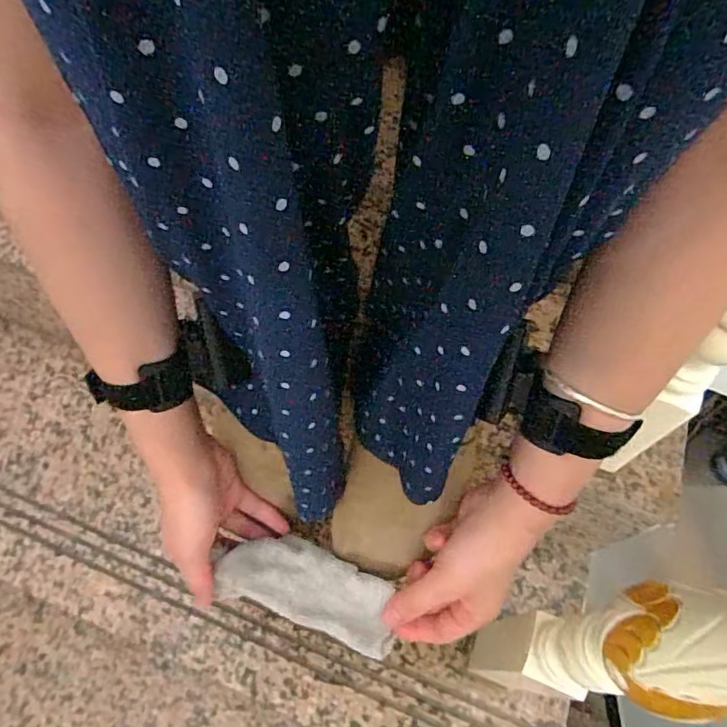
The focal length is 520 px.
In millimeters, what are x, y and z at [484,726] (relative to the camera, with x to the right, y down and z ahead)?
(115, 343, 493)

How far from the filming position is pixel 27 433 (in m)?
0.611

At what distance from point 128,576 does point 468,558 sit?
37.9 centimetres

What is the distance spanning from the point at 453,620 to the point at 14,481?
0.500 m

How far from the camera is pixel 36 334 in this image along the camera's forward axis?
2.223 ft

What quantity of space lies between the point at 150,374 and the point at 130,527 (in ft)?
1.033

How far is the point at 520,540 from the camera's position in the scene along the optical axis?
0.341 m

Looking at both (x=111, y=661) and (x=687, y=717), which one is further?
(x=111, y=661)

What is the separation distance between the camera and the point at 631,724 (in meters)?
2.179

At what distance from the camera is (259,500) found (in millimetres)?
457

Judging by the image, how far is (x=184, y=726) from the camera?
624 mm

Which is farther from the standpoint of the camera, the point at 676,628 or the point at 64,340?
the point at 64,340

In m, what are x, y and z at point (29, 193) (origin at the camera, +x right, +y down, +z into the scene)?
(-0.156, -0.080, 0.244)

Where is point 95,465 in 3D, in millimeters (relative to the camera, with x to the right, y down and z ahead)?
(-306, 116, 596)

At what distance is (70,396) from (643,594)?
0.630m

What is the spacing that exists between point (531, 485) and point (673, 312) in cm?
13.8

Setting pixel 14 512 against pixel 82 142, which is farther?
pixel 14 512

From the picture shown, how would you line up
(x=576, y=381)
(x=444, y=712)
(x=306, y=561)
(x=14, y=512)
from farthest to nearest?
1. (x=14, y=512)
2. (x=444, y=712)
3. (x=306, y=561)
4. (x=576, y=381)

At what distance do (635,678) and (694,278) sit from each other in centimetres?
17.8

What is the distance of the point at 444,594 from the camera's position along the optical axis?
35.8cm

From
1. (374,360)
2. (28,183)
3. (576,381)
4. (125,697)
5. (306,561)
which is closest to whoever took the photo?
(28,183)

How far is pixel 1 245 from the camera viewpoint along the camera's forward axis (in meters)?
0.536

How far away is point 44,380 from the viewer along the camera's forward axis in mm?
644
